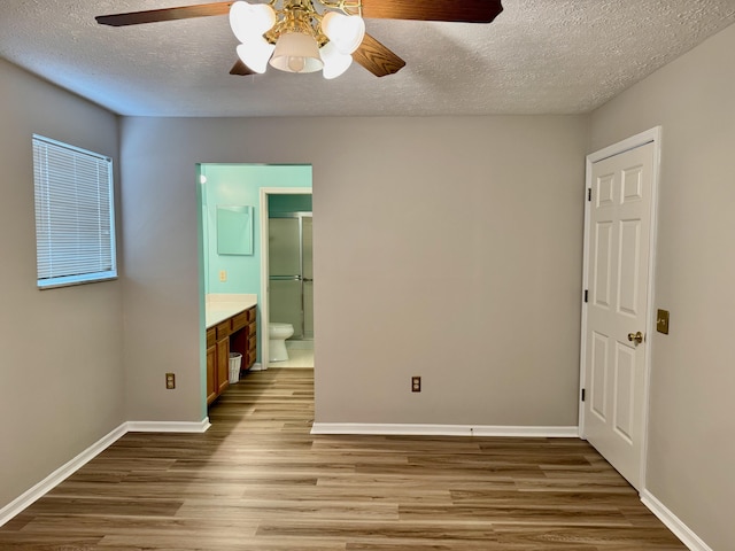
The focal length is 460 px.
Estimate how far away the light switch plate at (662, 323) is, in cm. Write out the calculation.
Edge pixels: (663, 309), (662, 334)
Actual size ≈ 13.1 cm
Apparent size = √((663 - 662)² + (334 - 309)²) = 25 px
Depth = focal length · actual size / apparent size = 460 · 13.1 / 25 = 241.0 cm
